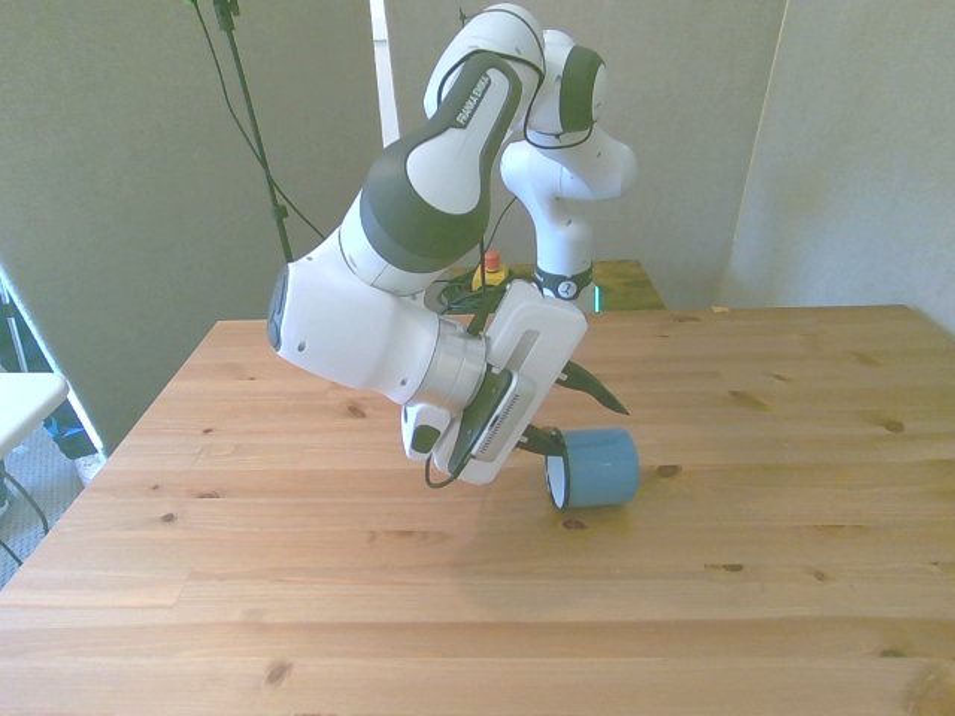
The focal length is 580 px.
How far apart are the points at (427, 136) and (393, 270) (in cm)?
10.6
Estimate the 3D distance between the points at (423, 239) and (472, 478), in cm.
25.2
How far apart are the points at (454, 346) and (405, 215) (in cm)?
12.0
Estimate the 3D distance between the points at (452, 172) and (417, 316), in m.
0.122
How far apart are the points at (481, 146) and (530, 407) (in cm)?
23.4
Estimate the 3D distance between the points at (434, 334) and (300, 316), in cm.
10.8
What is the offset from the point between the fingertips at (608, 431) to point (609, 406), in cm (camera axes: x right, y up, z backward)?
-0.5, 2.9, 2.9
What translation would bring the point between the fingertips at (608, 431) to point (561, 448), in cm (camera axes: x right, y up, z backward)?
-5.0, -1.4, 1.6
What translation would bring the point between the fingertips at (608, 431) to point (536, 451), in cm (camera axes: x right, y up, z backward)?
-7.6, -1.7, 2.0
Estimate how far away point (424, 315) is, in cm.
49.1
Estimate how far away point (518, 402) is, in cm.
53.6
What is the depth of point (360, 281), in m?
0.480
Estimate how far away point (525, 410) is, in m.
0.542
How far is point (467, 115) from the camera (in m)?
0.484
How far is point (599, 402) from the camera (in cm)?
56.2
